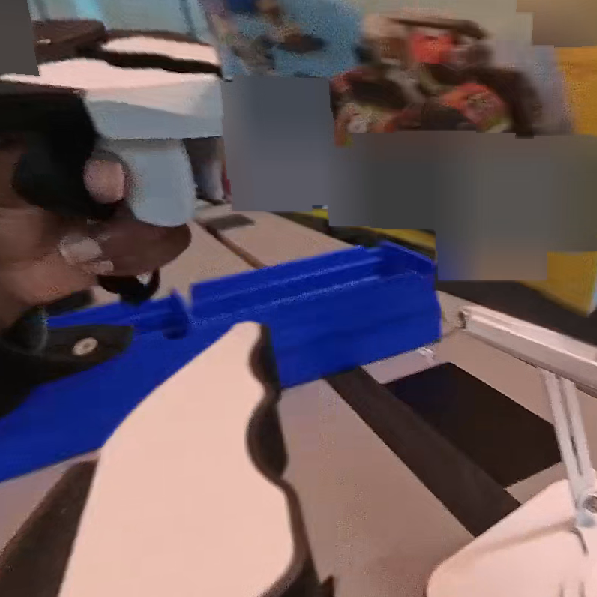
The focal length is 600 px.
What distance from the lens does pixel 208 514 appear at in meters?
0.08

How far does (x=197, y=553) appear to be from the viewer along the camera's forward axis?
0.252 ft

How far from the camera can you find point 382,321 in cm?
72.8

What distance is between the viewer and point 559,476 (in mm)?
434

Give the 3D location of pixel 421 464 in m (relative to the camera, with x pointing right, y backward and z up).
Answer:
(0.109, -0.506, -0.147)

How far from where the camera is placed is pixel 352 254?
91.5 cm

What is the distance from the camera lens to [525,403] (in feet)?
1.83

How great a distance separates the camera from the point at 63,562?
0.262ft

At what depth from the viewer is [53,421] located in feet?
2.22

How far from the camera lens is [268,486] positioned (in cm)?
8.4
